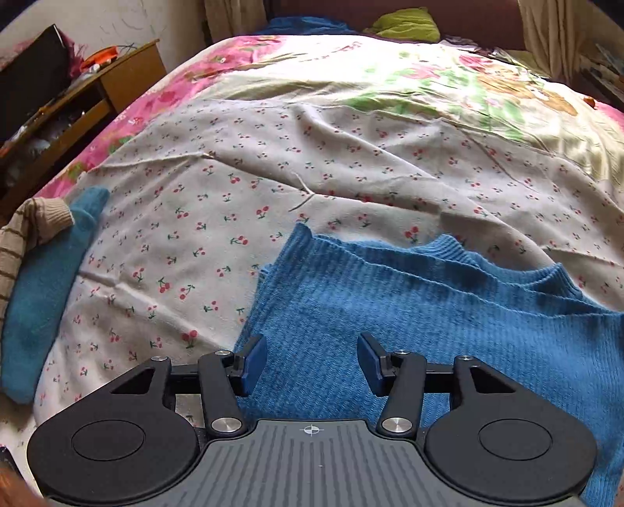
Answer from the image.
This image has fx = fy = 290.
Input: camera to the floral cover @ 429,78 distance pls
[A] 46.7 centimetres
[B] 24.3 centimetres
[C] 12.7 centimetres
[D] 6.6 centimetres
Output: [A] 46.7 centimetres
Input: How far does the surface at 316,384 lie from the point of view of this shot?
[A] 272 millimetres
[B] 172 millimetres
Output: [B] 172 millimetres
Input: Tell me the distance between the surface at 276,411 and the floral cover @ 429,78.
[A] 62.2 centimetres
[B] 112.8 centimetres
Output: [A] 62.2 centimetres
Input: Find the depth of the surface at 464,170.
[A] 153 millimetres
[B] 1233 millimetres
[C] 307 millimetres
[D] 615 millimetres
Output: [C] 307 millimetres
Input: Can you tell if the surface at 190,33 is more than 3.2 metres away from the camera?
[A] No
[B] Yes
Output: [A] No
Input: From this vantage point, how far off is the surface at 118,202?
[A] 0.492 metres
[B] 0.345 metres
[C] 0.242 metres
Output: [B] 0.345 metres
